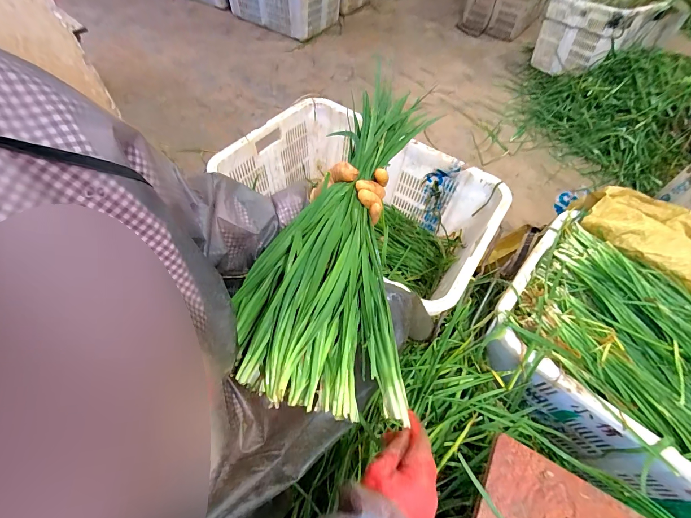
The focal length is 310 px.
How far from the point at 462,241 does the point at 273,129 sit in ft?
2.190

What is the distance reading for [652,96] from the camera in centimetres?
152.8

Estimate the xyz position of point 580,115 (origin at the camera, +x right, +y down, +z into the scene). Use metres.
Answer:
(1.201, -0.733, 1.612)

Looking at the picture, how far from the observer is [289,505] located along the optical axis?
0.505m

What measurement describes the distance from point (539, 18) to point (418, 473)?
2.859 m

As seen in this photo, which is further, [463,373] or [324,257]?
[463,373]

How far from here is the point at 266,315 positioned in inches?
15.07

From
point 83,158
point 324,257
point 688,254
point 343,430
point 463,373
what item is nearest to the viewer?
point 83,158

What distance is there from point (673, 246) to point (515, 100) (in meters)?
1.371

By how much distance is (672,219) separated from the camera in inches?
30.88

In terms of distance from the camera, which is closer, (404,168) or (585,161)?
(404,168)

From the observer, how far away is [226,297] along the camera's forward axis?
310mm

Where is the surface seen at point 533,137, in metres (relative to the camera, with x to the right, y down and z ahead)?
(0.952, -0.617, 1.595)

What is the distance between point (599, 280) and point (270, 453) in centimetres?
73.8

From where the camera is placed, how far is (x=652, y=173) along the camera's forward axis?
1495 mm

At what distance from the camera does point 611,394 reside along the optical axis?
0.548m

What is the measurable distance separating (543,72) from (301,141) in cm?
168.2

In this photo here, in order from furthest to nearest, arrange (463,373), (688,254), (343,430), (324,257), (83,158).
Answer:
(688,254), (463,373), (343,430), (324,257), (83,158)

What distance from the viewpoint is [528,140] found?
1.573 m

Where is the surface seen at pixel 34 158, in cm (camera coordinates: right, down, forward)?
(-17.9, -5.8, 18.2)

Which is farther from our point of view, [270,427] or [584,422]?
[584,422]

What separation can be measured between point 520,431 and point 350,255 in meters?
0.437

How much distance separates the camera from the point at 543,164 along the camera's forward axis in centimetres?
149.2
